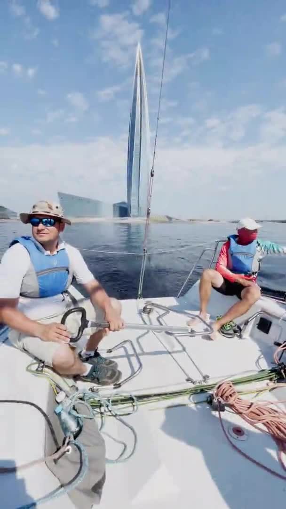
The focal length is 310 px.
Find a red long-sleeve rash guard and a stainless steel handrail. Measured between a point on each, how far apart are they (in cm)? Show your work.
Red long-sleeve rash guard: at (226, 264), depth ≈ 286.1 cm
Stainless steel handrail: at (198, 260), depth ≈ 330.2 cm
Gap across the image ≈ 18.6 cm
Depth gap = 330.2 − 286.1 = 44.1 cm
Straight-line distance = √(gap across the image² + depth gap²) = √(18.6² + 44.1²) = 47.9 cm
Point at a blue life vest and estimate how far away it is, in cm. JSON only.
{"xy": [44, 271], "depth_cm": 177.8}
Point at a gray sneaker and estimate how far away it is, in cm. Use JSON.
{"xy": [102, 375], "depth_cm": 191.0}
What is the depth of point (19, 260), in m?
1.695
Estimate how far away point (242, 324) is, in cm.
267.1
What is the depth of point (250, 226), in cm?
269.9
